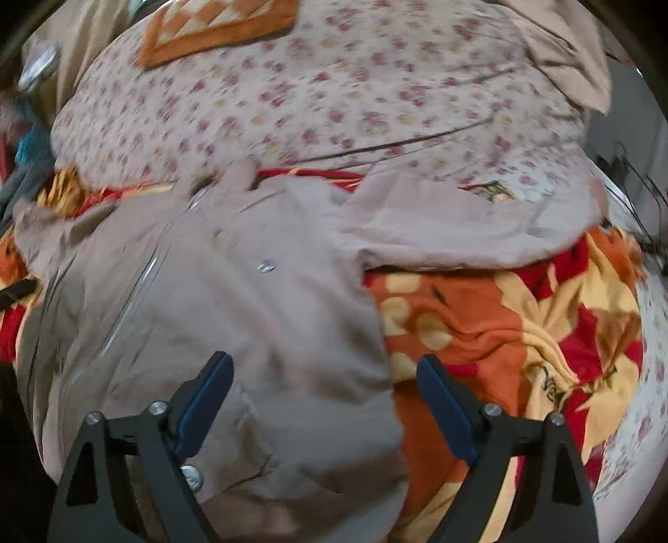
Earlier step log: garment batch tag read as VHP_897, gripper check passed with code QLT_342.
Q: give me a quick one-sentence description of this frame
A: A two-jawed gripper is over a beige jacket spread on a bed, with a colourful orange, red and yellow blanket and floral bedding around it.
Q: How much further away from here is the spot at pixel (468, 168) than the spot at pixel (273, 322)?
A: ~8.0in
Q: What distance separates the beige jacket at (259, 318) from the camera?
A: ~7.3in
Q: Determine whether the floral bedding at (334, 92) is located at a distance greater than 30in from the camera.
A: no
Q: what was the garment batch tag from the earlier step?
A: The garment batch tag was VHP_897.
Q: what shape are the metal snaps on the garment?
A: They are round.
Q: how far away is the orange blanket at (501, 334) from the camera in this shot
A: ~6.7in
